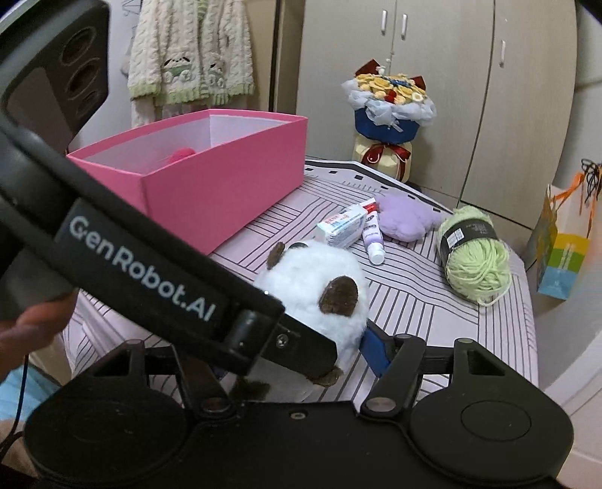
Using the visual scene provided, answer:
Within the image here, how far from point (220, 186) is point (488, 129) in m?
0.944

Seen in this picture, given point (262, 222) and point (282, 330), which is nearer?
point (282, 330)

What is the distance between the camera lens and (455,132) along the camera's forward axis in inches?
31.08

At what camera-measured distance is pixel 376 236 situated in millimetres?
312

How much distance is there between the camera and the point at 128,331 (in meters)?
0.199

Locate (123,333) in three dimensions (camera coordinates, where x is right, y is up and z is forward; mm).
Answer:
(-146, -60, 196)

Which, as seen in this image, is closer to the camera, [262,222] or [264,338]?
[264,338]

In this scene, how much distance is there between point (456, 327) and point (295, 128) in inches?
12.39

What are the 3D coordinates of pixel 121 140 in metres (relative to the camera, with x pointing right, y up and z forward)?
(-0.249, 0.170, 0.313)

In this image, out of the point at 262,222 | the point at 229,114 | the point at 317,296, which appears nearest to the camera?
the point at 317,296

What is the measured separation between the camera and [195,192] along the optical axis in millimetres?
234

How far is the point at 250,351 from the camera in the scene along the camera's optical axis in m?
0.064

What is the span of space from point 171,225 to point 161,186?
0.038m

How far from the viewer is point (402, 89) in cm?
62.5

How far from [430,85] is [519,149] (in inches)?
15.18

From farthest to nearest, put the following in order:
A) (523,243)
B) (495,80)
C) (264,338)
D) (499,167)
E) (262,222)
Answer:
1. (523,243)
2. (499,167)
3. (495,80)
4. (262,222)
5. (264,338)

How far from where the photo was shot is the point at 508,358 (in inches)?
8.02

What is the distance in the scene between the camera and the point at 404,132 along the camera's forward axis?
0.693 metres

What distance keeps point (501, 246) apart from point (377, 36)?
925mm

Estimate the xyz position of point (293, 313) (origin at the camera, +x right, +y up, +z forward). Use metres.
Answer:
(-0.002, -0.021, 0.111)

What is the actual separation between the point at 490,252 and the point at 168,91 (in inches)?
43.85

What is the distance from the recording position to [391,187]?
0.507 m

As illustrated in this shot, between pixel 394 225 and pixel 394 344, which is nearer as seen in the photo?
pixel 394 344
